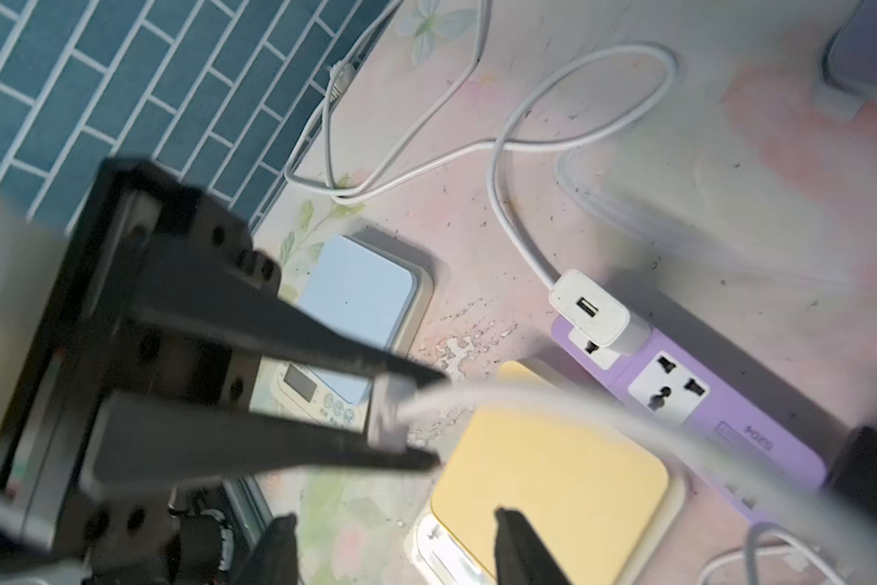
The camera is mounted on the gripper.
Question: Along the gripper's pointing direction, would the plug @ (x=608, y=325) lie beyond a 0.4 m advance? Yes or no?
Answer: no

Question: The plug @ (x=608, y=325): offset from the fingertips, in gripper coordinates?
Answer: Move 0.13 m right, 0.07 m down and 0.17 m forward.

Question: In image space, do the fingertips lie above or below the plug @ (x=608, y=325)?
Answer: In the photo, the fingertips are below the plug @ (x=608, y=325).

